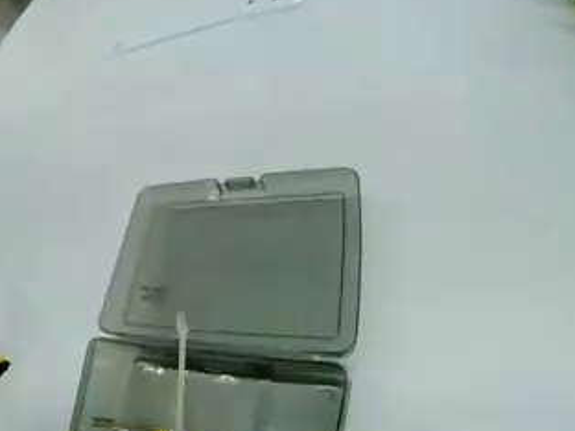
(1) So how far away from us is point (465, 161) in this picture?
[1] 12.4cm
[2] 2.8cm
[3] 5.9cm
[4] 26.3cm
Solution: [4] 26.3cm
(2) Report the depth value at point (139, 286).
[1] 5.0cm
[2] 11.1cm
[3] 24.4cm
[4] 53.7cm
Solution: [3] 24.4cm
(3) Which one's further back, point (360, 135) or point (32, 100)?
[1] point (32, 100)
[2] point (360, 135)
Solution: [1] point (32, 100)
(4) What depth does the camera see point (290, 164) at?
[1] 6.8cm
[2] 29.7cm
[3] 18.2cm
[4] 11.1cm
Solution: [2] 29.7cm
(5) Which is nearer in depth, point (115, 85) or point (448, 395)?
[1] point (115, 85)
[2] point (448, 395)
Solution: [2] point (448, 395)
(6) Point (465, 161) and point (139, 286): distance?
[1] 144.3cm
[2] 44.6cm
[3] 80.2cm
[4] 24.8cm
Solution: [4] 24.8cm
